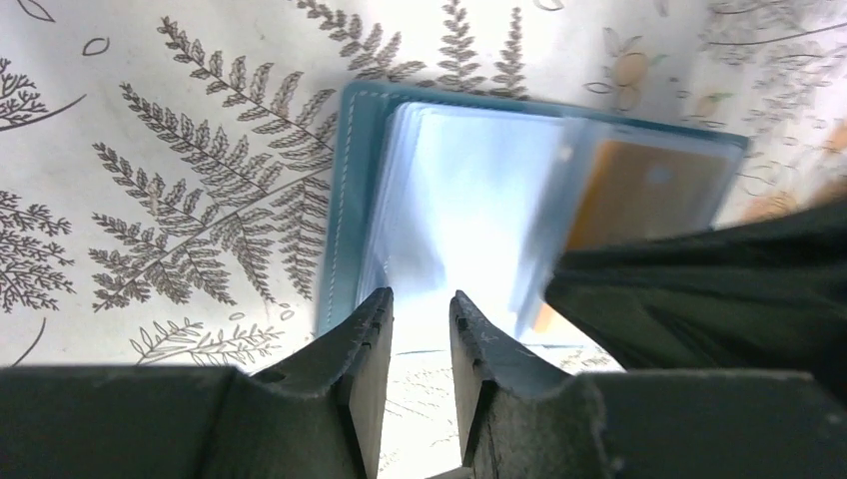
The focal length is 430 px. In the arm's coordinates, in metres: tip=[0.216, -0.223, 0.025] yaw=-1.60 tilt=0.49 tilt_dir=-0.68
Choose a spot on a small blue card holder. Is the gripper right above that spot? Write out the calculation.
Small blue card holder: pixel (372, 99)
Where the gripper would land: (409, 279)
Offset right in the picture ~ -0.010 m
Offset up in the picture ~ 0.065 m
Picture right, in the arm's axes = (cos(yaw), sin(yaw)) = (cos(-1.60), sin(-1.60)) = (-0.029, -1.000)
Picture up, in the arm's axes = (-sin(yaw), cos(yaw)) = (1.000, -0.029)
Move = offset right * picture right + offset up * picture up = -0.010 * (-0.029, -1.000) + 0.065 * (1.000, -0.029) = (0.065, 0.008) m
Target = tip + move = (0.216, -0.223) + (0.065, 0.008) = (0.281, -0.215) m
Distance to move = sqrt(0.065**2 + 0.008**2) = 0.065 m
Lined up (within 0.02 m)? 0.065 >= 0.02, so no
